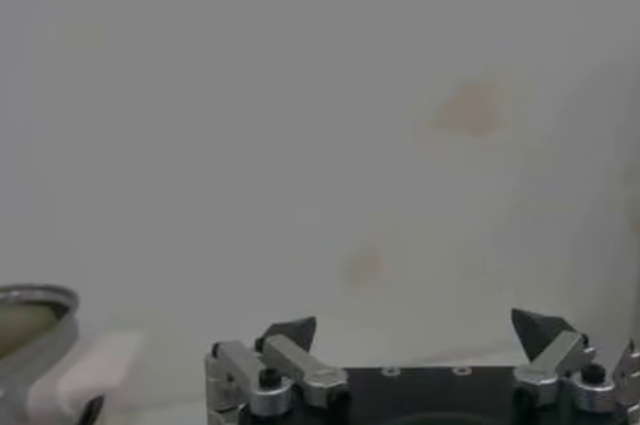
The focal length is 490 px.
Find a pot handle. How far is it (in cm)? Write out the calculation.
Location: (88, 373)
Endpoints: (27, 410), (144, 336)
Span in pixels = √((144 − 27)² + (410 − 336)²) = 138 px
Physical span ≈ 8.8 cm
Depth = focal length × physical span / span in pixels = 490 × 8.8 / 138 = 31.2 cm
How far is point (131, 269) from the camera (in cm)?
58.5
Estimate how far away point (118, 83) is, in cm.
55.0
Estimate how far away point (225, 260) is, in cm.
59.7
